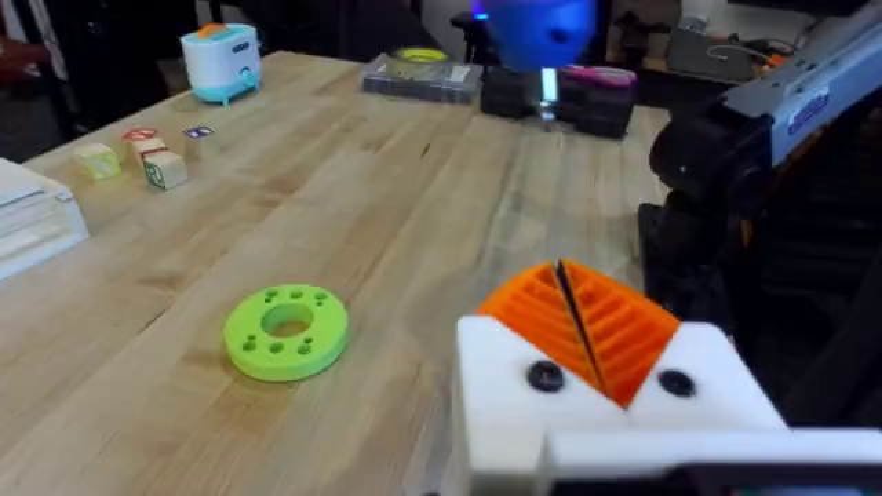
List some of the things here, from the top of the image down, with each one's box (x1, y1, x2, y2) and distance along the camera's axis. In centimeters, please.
blue and white toaster: [181, 23, 260, 106]; 73.1 cm
yellow tape roll: [387, 47, 449, 80]; 83.7 cm
black case: [481, 66, 635, 139]; 75.0 cm
wooden letter block: [183, 125, 219, 161]; 60.3 cm
wooden letter block: [128, 138, 168, 168]; 56.2 cm
wooden letter block: [74, 143, 121, 180]; 55.3 cm
wooden letter block: [143, 150, 189, 190]; 54.1 cm
white plastic box: [0, 158, 88, 280]; 44.3 cm
green plastic ring: [225, 285, 347, 382]; 35.7 cm

